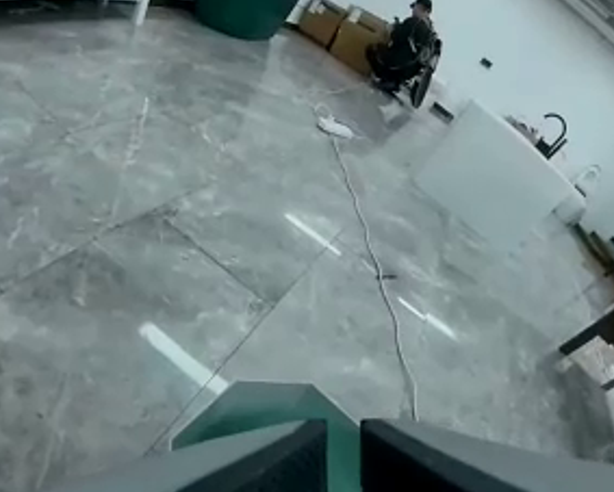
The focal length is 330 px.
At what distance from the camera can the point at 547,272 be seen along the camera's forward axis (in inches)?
79.01

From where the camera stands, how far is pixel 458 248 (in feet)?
4.948

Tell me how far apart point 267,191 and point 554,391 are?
1385mm

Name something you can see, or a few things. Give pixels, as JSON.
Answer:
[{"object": "bin", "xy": [248, 410]}]

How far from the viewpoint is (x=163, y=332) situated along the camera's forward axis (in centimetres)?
62.0

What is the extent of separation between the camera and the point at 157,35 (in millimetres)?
1678

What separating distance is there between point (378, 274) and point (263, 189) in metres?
0.477

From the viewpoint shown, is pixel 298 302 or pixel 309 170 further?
pixel 309 170

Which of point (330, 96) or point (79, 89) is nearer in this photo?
point (79, 89)

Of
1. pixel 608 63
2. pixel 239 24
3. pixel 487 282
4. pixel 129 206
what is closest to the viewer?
pixel 129 206

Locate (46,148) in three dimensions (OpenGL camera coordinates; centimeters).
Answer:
(-73.0, 27.3, -78.3)

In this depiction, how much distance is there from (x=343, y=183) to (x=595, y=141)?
4.905 m

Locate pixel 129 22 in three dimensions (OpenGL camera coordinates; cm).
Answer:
(-109.4, 134.0, -166.0)

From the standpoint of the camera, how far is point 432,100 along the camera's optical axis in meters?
4.563

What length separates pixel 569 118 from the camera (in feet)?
12.451

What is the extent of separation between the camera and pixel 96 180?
0.794m

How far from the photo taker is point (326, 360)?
0.743 meters

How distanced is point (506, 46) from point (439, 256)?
444.7 cm
